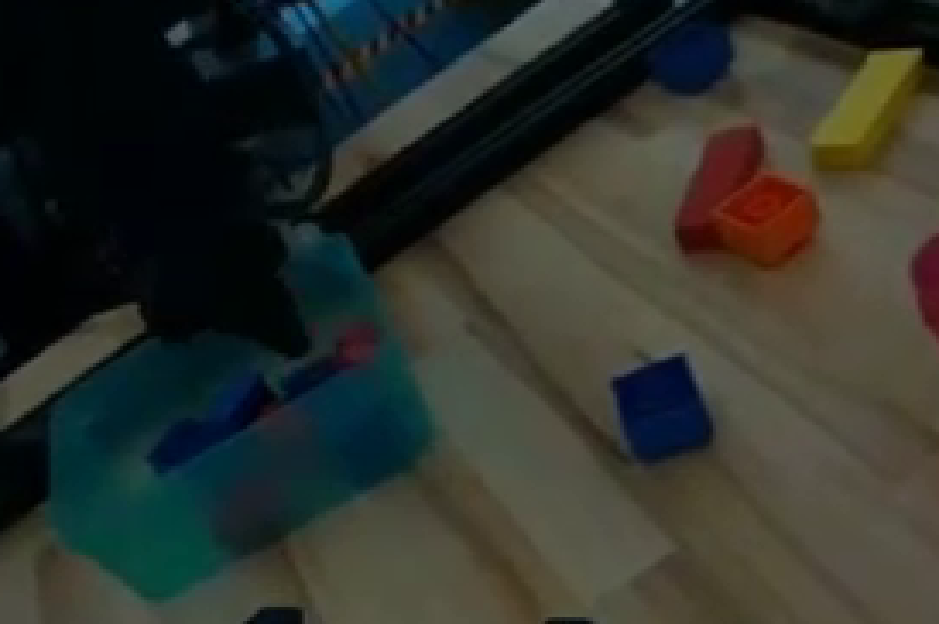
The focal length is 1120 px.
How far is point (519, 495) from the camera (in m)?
0.478
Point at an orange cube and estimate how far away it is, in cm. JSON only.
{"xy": [765, 217], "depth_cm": 49.0}
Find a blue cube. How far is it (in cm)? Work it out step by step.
Pixel: (666, 420)
Opposite edges: (647, 369), (675, 450)
Size in the image = √((675 - 647)² + (450 - 369)²) = 86 px
Real size ≈ 3.4 cm
Distance from the camera = focal length × real size / size in the image = 1120 × 3.4 / 86 = 44.3 cm
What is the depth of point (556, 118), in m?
0.658
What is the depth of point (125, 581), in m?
0.537
